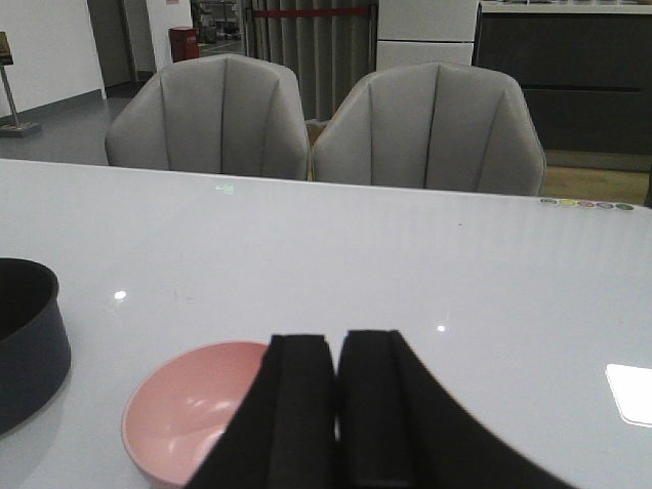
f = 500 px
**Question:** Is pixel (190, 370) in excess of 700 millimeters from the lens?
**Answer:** no

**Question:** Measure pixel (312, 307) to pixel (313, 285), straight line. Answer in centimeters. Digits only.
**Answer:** 4.6

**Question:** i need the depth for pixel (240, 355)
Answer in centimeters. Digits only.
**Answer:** 41.5

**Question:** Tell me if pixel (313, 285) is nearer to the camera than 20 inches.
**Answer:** no

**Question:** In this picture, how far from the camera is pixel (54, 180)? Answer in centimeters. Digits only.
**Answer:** 93.5

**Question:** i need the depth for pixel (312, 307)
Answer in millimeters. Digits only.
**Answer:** 566

